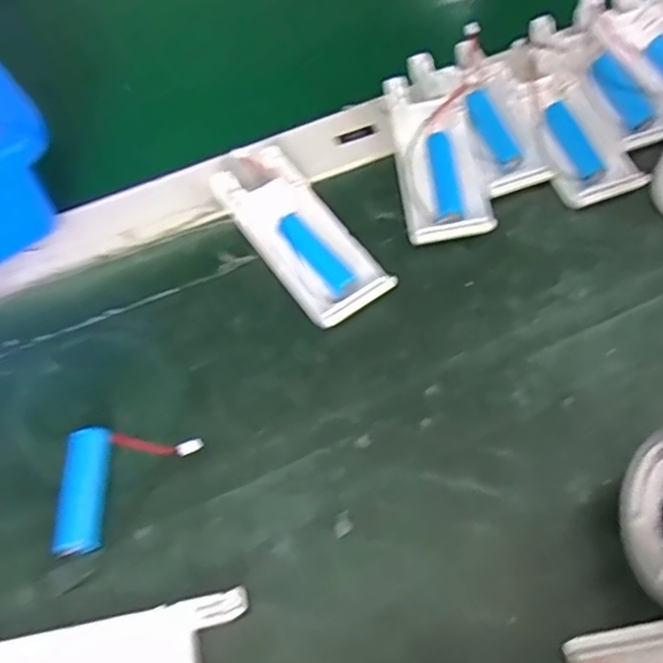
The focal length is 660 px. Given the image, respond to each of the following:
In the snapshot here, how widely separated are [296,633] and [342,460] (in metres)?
0.071

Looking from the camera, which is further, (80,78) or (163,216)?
(80,78)

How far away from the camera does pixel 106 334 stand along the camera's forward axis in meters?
0.319

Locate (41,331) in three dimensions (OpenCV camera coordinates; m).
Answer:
(-0.140, 0.000, 0.321)

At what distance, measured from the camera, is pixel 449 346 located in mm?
312

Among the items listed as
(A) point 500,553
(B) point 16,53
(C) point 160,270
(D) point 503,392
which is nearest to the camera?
(A) point 500,553

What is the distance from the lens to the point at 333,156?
0.364 m

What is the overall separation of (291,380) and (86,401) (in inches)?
3.69

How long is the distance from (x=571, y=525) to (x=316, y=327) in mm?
139

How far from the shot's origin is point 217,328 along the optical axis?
319mm

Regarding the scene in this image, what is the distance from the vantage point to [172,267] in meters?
0.336

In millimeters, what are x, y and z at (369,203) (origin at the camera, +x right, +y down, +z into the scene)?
(21, -69, 357)

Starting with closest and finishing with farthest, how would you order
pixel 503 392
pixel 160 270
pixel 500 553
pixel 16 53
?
pixel 500 553 → pixel 503 392 → pixel 160 270 → pixel 16 53

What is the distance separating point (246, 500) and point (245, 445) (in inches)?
0.96

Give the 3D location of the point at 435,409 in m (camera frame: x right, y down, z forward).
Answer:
(0.046, 0.035, 0.297)

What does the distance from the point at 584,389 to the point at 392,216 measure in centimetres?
12.9

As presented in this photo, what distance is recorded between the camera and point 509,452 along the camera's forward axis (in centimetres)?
28.4

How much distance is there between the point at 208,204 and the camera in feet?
1.155

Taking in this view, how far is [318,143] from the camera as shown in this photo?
1.217 feet

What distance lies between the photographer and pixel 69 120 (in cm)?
88.1

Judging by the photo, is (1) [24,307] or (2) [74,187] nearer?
(1) [24,307]

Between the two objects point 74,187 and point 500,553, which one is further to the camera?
point 74,187

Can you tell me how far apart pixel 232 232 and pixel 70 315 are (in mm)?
89
